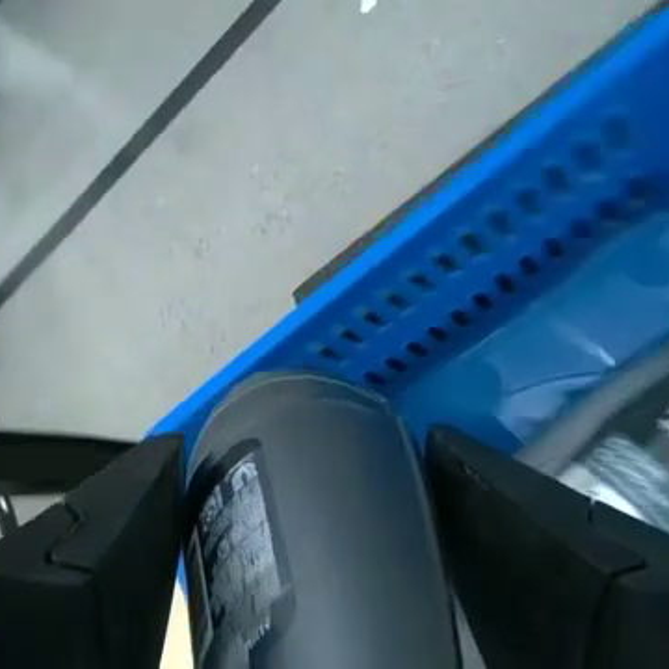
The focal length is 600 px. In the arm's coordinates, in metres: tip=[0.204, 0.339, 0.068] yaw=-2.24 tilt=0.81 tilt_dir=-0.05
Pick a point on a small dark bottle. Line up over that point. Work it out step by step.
Small dark bottle: at (300, 502)
Going straight down, the gripper lands at: (303, 448)
Offset right in the image ≈ 0.009 m
Offset up in the image ≈ -0.010 m
Image right, in the arm's axes = (cos(yaw), sin(yaw)) = (cos(-2.24), sin(-2.24)) = (-0.620, -0.784)
Image up, in the arm's axes = (-sin(yaw), cos(yaw)) = (0.784, -0.620)
Move = offset right · image right + offset up · image up = 0.009 · (-0.620, -0.784) + (-0.010) · (0.784, -0.620) = (-0.013, -0.001) m
New position = tip + move = (0.204, 0.339) + (-0.013, -0.001) = (0.191, 0.338) m
Length of the move = √((-0.013)² + (-0.001)²) = 0.013 m
Lined up to begin with (within 0.02 m)? 0.013 < 0.02, so yes
